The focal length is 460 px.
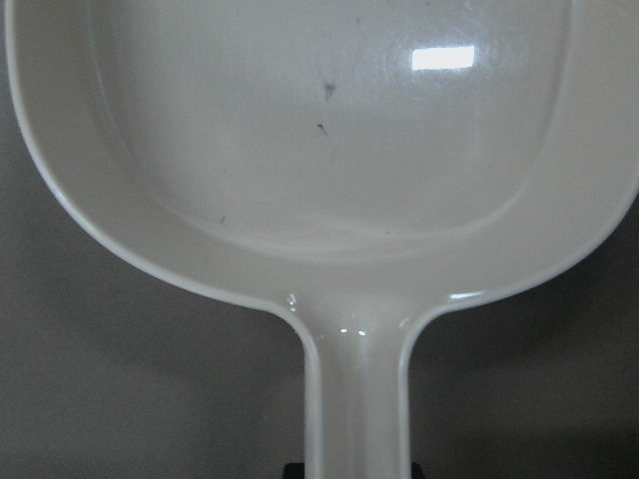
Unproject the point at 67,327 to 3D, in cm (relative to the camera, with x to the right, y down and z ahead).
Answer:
(-11.4, 3.9, 20.9)

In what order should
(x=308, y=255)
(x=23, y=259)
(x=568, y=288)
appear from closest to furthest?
(x=308, y=255) → (x=23, y=259) → (x=568, y=288)

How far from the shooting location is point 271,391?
0.221m

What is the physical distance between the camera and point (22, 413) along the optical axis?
0.208 metres

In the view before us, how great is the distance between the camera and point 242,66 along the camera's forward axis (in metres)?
0.193

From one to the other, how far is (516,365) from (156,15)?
23.3 cm

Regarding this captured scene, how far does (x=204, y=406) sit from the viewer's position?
0.217 metres

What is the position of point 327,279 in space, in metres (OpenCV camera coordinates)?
(0.003, 0.013, 0.165)

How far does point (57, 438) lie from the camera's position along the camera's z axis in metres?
0.210

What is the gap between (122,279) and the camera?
21.2 cm

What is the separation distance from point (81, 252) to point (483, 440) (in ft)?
0.703

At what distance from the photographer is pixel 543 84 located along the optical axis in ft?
0.633

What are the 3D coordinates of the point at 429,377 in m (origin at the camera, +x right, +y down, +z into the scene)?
(0.054, 0.067, 0.230)

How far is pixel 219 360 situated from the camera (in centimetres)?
21.7

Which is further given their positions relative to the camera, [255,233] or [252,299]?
[255,233]

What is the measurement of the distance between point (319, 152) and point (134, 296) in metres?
0.107

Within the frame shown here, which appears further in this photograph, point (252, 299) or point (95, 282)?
point (95, 282)

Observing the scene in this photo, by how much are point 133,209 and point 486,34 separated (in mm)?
159

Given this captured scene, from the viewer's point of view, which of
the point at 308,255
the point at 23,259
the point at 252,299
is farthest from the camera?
the point at 23,259

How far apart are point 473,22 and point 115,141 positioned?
15.5cm

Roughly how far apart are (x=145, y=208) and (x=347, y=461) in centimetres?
11.4

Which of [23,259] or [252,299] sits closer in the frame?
[252,299]

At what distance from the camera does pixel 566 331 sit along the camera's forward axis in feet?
0.782
